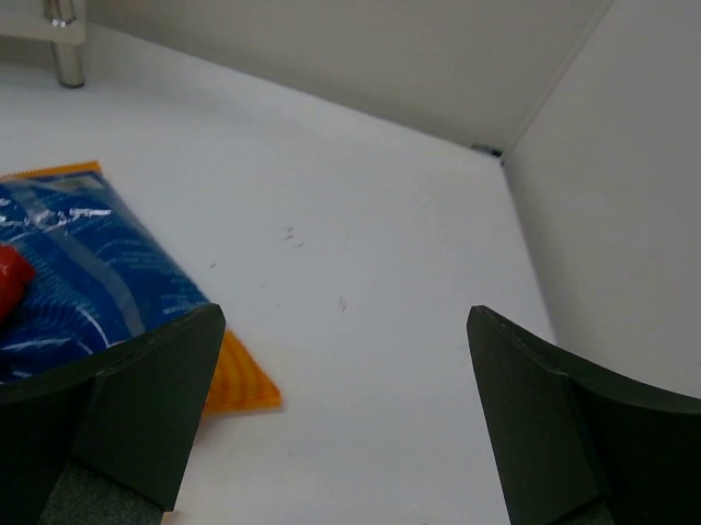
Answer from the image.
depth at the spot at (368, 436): 32.0 cm
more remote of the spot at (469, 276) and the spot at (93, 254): the spot at (469, 276)
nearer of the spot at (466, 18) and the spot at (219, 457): the spot at (219, 457)
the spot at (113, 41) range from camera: 55.2 cm
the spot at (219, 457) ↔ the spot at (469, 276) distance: 31.5 cm
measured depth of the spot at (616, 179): 46.5 cm
